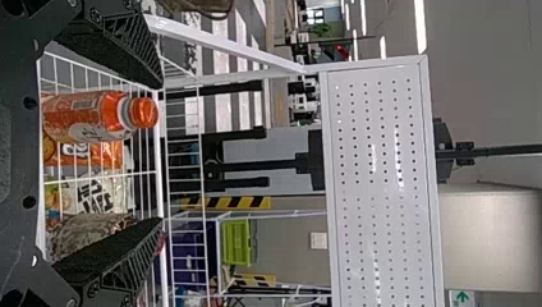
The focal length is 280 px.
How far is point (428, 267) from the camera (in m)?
0.483
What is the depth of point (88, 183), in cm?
54.9
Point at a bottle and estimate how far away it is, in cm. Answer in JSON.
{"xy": [92, 117], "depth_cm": 32.6}
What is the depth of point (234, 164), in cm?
149.3
